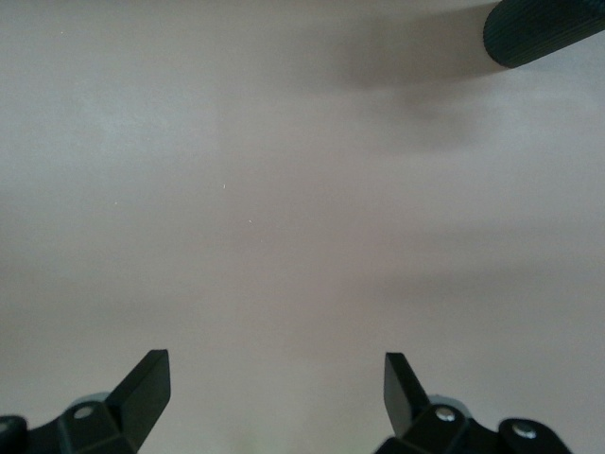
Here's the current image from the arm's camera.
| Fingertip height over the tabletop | 42.8 cm |
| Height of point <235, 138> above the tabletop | 0.0 cm |
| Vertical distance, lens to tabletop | 57.8 cm |
